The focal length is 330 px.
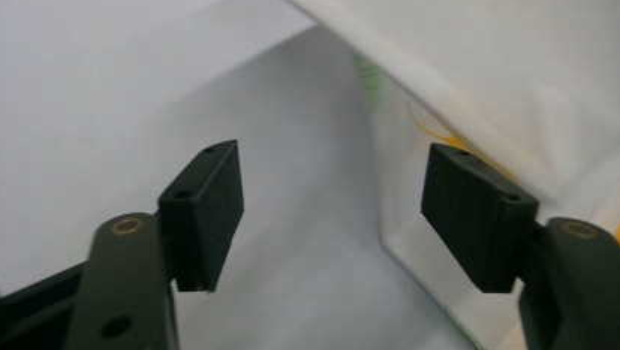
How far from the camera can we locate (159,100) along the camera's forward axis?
0.554ft

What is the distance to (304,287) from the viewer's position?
0.431 feet

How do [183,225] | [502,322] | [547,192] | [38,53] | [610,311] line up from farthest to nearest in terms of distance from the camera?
1. [38,53]
2. [547,192]
3. [502,322]
4. [183,225]
5. [610,311]

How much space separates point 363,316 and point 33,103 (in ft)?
0.618

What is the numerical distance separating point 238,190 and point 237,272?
1.79 inches

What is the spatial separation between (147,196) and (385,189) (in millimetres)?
108

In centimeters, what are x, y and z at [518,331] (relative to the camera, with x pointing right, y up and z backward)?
(8.3, -6.2, -12.8)

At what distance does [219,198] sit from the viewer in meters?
0.087

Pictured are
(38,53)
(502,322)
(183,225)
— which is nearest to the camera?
(183,225)

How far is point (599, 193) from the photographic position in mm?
158

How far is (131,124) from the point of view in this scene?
0.161m

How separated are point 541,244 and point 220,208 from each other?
77 mm

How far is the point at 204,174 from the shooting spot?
0.083m

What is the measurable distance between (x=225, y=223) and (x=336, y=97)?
107 mm

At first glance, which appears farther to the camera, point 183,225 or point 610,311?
point 183,225

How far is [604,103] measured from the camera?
18.3cm

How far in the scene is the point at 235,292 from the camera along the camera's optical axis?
0.129 m

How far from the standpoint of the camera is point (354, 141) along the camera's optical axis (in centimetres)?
16.3

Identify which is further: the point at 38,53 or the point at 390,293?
the point at 38,53

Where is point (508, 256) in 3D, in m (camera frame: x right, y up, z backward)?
(0.047, -0.020, -0.077)

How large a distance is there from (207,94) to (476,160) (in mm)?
136

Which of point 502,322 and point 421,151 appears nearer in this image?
point 502,322

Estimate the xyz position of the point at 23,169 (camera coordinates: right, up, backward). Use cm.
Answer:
(-13.0, 0.2, -14.5)
